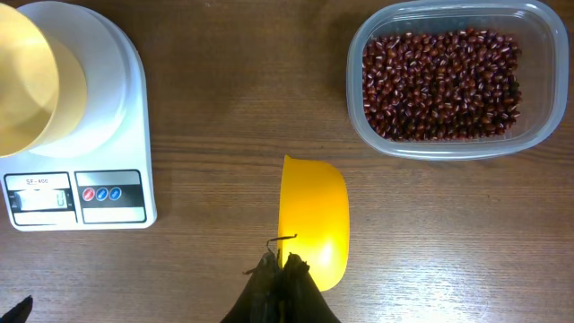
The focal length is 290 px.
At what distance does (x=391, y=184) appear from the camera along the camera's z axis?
300 millimetres

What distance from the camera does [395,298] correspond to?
0.307 metres

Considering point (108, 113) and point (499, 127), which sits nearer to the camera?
point (499, 127)

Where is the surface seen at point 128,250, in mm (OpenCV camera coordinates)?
(-170, 98, 316)

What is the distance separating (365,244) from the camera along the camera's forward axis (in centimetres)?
30.5

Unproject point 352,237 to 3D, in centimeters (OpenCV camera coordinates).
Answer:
(7.1, 8.0, 30.5)

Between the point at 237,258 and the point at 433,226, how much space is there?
0.209 metres

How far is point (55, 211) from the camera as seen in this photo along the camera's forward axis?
0.982ft

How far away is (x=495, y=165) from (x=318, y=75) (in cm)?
20.3

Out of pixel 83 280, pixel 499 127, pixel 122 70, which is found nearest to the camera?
pixel 499 127

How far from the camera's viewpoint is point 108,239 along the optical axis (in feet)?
1.037

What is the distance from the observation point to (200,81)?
303 mm

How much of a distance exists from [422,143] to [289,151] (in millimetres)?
127

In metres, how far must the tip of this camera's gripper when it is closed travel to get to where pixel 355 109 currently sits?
0.159

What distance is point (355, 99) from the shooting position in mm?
224

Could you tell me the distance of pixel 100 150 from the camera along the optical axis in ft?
0.938

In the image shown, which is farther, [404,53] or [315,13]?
[315,13]

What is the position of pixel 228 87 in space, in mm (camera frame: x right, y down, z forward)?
(-58, -76, 302)

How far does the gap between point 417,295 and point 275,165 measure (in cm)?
20.3

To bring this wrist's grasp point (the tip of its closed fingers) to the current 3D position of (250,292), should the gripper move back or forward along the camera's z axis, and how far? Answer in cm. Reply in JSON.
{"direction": "back", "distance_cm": 2.8}

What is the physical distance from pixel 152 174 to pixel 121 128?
56mm

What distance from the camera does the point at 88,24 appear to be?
0.264 m

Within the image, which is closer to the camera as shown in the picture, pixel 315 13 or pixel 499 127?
pixel 499 127

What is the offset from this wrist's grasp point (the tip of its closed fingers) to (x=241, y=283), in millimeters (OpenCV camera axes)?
(-46, 98, 218)

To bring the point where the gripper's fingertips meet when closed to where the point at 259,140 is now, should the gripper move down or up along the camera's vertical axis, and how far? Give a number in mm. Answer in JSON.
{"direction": "up", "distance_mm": 56}

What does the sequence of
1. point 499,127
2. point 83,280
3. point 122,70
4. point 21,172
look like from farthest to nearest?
point 83,280, point 21,172, point 122,70, point 499,127

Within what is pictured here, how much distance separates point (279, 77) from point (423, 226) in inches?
8.46
